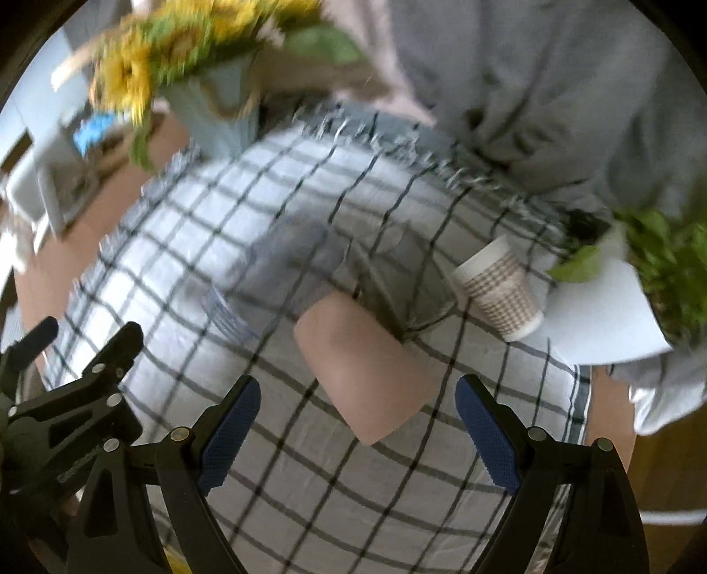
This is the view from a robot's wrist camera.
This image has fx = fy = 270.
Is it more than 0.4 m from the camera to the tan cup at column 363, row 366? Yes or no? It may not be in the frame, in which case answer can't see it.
No
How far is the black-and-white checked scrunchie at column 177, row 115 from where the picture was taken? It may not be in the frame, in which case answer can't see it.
can't see it
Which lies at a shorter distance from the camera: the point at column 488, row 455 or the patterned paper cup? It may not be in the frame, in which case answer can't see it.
The point at column 488, row 455
